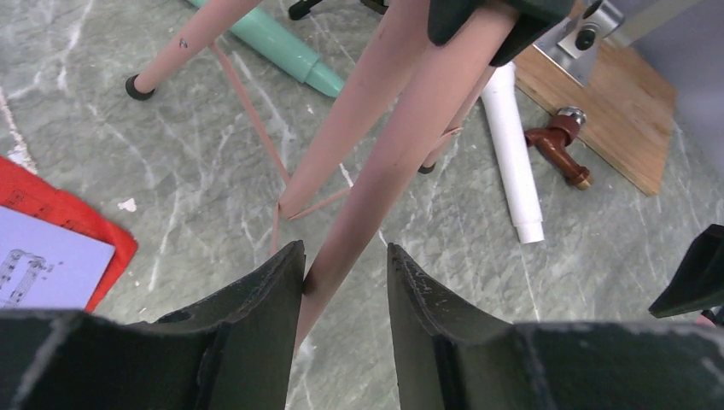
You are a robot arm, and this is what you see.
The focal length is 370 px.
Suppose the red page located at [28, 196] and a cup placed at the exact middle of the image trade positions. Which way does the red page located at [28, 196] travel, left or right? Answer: right
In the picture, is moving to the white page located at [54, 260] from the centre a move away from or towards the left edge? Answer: towards
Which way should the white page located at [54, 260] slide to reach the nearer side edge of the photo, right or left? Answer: left
